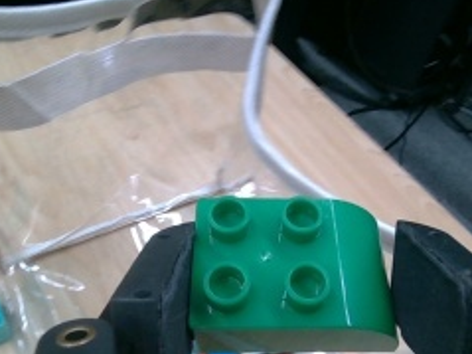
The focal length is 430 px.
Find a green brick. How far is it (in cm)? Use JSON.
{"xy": [287, 275], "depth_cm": 8.8}
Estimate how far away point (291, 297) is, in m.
0.09
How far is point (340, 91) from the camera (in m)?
1.74
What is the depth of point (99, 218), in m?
0.36
